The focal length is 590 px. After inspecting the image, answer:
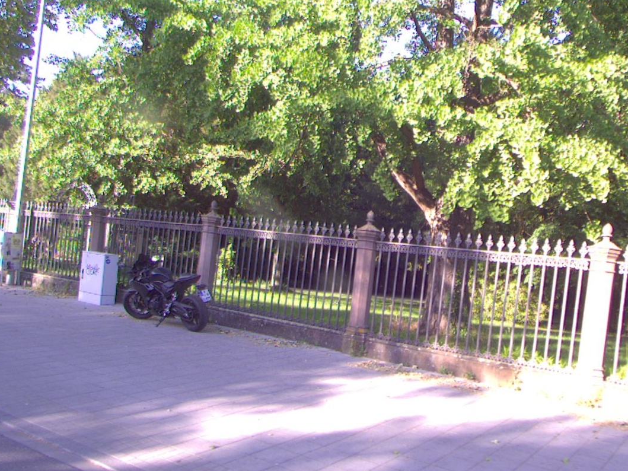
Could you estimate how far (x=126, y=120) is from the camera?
17.1 m

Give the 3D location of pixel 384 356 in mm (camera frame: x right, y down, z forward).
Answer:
(1090, 1788, 8871)

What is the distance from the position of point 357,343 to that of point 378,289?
0.88 m

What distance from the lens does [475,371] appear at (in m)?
7.87

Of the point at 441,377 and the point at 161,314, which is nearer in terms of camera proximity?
the point at 441,377

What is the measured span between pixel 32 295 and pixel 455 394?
10.5 meters

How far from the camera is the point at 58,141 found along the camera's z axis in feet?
59.0

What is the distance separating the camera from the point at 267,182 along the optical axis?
92.0 feet

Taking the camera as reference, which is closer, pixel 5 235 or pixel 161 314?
pixel 161 314

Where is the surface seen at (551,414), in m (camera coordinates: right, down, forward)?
(2.74, 1.99, 6.34)

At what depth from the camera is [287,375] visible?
7.51m

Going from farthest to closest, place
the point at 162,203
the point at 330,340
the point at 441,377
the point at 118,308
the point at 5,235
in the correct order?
the point at 162,203 → the point at 5,235 → the point at 118,308 → the point at 330,340 → the point at 441,377

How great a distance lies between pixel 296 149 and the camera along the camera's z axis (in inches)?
369

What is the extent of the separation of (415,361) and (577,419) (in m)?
2.75

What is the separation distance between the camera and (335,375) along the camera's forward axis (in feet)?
25.5

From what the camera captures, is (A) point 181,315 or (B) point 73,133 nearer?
(A) point 181,315

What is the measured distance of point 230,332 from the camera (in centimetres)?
1051

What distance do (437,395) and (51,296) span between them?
10020 millimetres

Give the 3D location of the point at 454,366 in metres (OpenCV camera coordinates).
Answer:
(2.01, 1.81, 8.08)

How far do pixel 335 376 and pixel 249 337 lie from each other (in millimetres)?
2848

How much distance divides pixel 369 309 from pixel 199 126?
588 centimetres

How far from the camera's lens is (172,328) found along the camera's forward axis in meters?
10.6

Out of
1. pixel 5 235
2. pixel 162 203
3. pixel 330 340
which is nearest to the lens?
pixel 330 340
